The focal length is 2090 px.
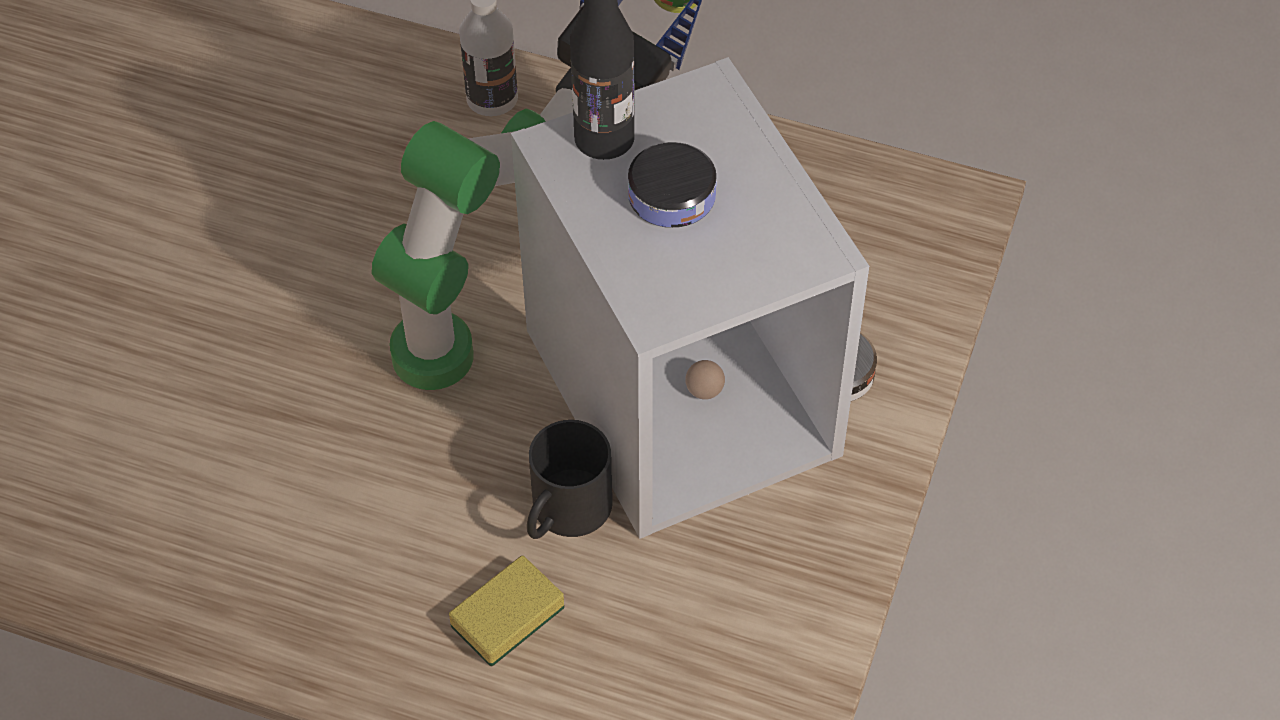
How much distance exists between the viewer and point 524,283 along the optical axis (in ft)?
7.458

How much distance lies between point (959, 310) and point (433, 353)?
59.4 centimetres

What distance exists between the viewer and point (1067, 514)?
3121mm

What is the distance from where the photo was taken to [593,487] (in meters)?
2.130

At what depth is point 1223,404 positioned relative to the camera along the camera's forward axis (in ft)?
10.611

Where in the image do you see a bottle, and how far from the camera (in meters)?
(488, 59), 2.457 meters

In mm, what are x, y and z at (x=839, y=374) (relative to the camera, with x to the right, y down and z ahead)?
(202, 15, 2125)

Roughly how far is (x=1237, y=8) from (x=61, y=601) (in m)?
2.445

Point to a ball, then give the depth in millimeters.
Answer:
(705, 379), 2246 millimeters

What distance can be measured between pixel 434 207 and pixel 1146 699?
54.36 inches

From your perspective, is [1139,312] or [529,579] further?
[1139,312]

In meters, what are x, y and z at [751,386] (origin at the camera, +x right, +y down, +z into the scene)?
(0.122, 0.029, 2.288)

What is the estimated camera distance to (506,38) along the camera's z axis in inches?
96.40

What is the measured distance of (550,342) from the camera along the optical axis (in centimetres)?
225.7

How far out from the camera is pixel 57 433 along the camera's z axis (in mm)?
2274

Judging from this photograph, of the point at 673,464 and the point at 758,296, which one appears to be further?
the point at 673,464

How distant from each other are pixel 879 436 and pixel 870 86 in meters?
1.470

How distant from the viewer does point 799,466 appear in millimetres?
2228
